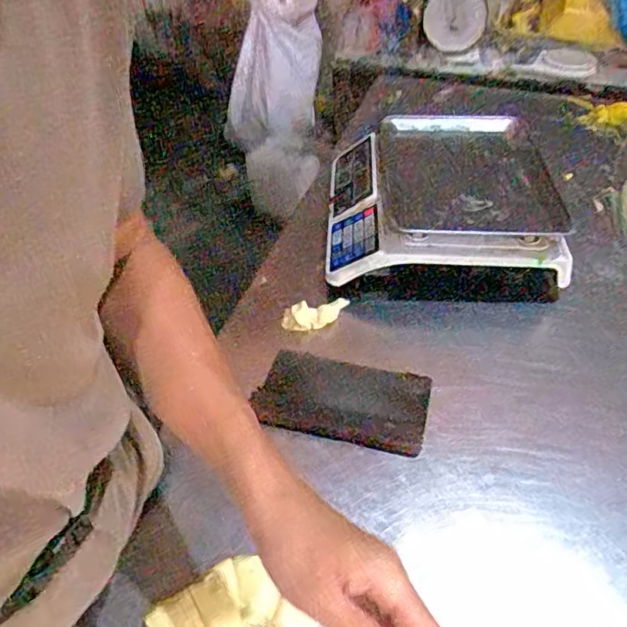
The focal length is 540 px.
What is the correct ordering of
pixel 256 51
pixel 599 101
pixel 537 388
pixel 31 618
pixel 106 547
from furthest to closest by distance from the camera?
pixel 256 51 → pixel 599 101 → pixel 537 388 → pixel 106 547 → pixel 31 618

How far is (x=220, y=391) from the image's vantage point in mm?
381

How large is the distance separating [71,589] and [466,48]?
65.38 inches

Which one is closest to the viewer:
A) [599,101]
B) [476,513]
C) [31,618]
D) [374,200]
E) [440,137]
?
[31,618]

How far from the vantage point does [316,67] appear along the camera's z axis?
212.3 centimetres

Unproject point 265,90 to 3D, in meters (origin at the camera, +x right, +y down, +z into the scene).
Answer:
(-0.196, -0.905, 2.213)

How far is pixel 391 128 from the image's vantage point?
89.3 cm

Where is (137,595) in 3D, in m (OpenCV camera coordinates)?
(-0.162, 0.260, 0.502)

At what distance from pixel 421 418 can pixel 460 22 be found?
137.2 centimetres

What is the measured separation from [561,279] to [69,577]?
0.627 m

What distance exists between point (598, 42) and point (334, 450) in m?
1.385

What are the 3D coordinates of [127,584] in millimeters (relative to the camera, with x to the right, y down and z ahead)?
(-174, 253, 507)

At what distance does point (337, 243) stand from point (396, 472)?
339 millimetres

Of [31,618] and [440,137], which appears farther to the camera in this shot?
[440,137]

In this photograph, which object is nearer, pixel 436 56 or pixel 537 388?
pixel 537 388

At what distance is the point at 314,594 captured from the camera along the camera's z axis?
0.304m

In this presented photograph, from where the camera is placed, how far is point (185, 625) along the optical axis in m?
0.462

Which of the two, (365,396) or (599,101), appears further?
(599,101)

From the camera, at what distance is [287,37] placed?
2162 millimetres

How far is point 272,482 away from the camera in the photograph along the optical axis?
1.135ft

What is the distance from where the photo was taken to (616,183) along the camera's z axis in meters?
0.904

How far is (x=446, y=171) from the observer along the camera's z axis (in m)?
0.884
